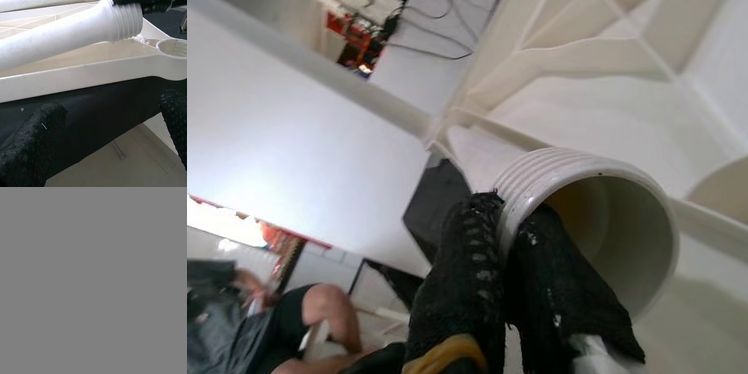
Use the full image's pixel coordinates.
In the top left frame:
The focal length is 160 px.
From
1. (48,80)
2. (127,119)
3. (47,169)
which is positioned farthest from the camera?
(127,119)

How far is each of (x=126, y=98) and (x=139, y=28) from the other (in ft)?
0.41

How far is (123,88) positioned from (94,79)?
0.04 metres

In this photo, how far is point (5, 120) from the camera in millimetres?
202

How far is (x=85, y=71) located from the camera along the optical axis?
0.677 feet

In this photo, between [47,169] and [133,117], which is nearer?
[47,169]

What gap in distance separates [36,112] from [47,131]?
12mm

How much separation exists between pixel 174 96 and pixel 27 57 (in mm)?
145

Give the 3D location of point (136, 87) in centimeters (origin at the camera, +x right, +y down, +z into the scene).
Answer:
(6.5, -0.9, 24.2)

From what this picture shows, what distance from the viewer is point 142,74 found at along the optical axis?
0.22 metres

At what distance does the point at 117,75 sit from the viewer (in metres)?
0.22

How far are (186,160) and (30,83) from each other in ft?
0.59

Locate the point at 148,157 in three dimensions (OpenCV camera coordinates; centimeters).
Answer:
(28.2, 32.9, 81.6)

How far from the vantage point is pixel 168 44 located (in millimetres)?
231

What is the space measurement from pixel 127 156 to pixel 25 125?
0.84 meters

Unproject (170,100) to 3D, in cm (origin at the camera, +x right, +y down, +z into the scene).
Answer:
(4.2, 0.4, 8.6)

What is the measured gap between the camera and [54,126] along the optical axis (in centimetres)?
8.3

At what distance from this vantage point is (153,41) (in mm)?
237

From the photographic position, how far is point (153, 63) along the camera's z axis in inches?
8.37

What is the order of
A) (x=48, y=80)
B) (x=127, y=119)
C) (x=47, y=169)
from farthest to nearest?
(x=127, y=119) > (x=48, y=80) > (x=47, y=169)

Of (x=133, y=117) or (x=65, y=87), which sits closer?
(x=65, y=87)

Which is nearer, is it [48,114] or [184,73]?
[48,114]

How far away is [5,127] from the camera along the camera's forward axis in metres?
0.20
